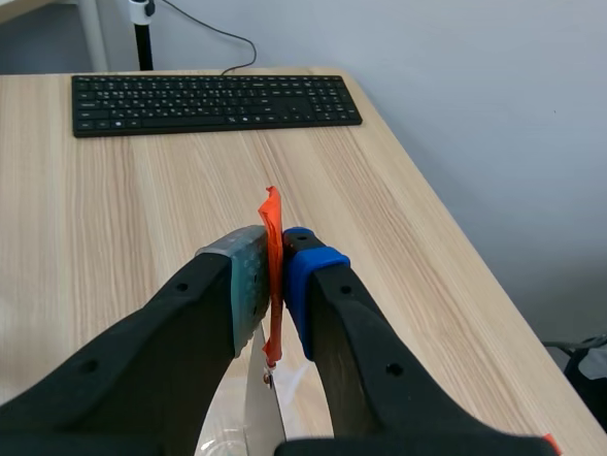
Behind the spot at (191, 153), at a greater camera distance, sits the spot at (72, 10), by 28.6 cm.
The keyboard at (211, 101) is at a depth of 59.5 cm.
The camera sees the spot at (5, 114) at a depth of 52.4 cm.
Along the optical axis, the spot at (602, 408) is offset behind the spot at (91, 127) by 8.3 cm.
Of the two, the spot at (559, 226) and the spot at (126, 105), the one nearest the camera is the spot at (126, 105).
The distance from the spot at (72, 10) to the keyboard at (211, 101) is 48.1 cm.
